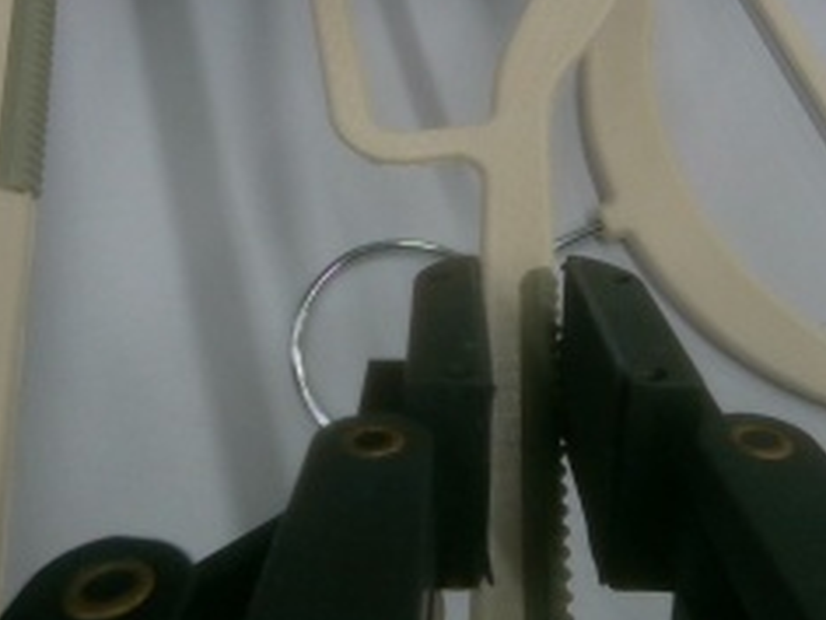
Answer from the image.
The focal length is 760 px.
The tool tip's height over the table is 2.0 inches.
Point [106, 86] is 0.0 inches above the table.
